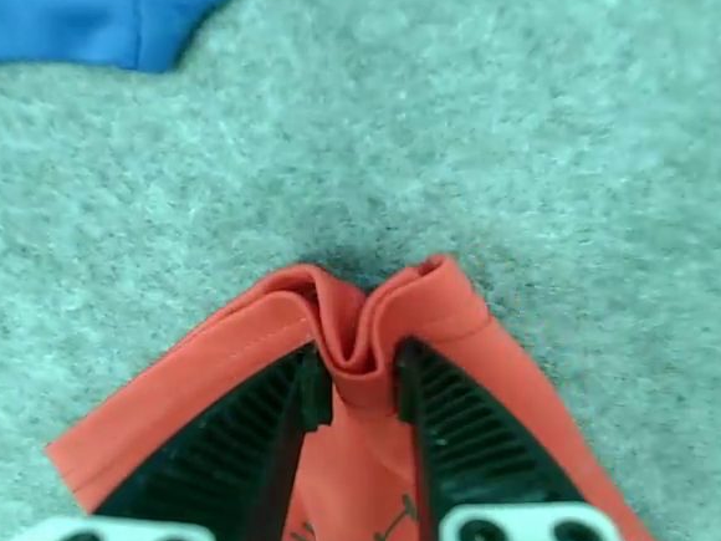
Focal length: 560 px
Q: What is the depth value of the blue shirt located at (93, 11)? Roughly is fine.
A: Roughly 10 centimetres.
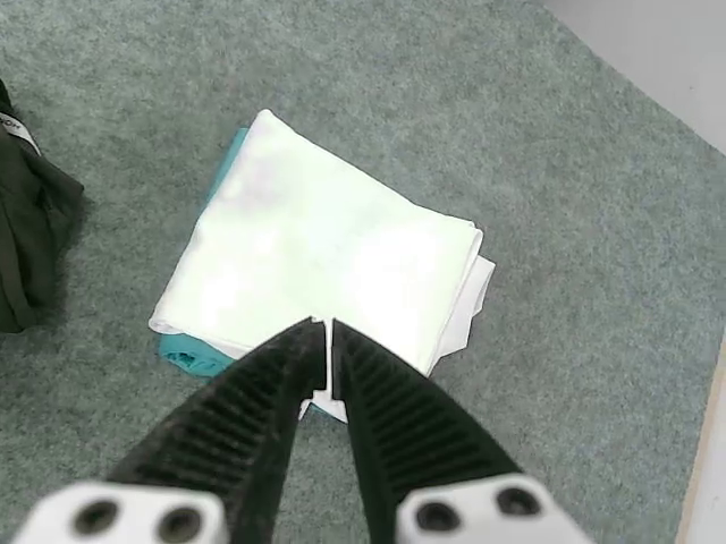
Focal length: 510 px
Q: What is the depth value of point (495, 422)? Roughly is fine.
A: Roughly 38 centimetres.
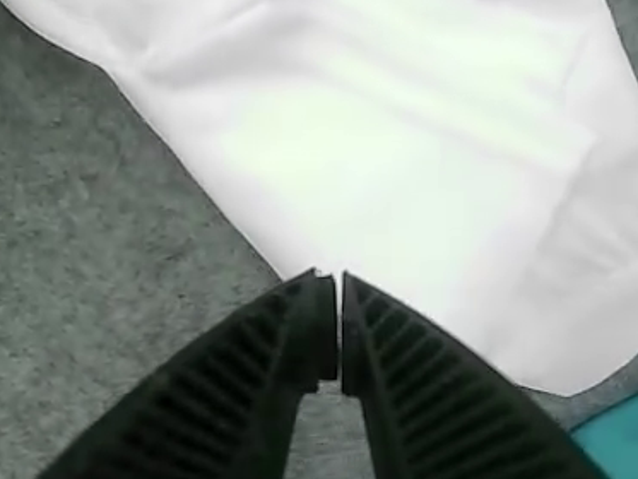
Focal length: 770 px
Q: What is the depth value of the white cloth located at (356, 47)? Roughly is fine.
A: Roughly 22 centimetres.
